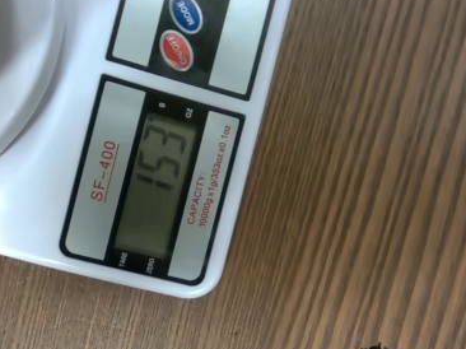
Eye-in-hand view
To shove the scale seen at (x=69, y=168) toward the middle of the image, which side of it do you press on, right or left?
left

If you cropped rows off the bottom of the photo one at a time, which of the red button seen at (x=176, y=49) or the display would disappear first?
the display

